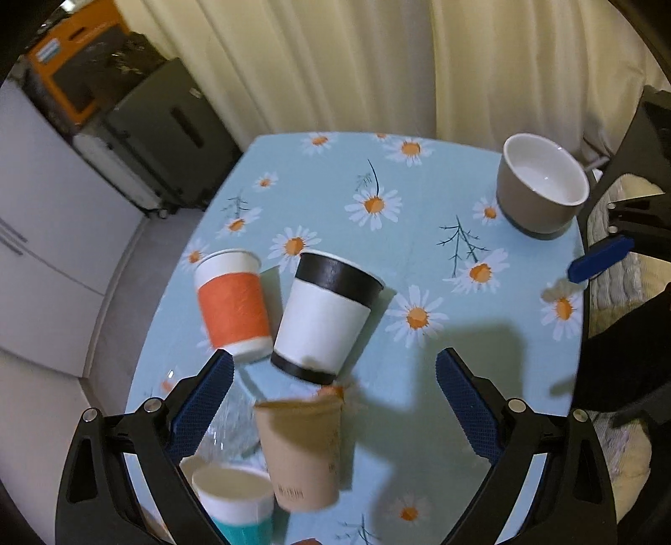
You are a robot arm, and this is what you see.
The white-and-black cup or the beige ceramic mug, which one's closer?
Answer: white-and-black cup
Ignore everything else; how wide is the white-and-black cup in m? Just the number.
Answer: 0.061
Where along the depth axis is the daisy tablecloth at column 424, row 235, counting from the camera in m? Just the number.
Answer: 0.248
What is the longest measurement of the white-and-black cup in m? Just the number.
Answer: 0.091
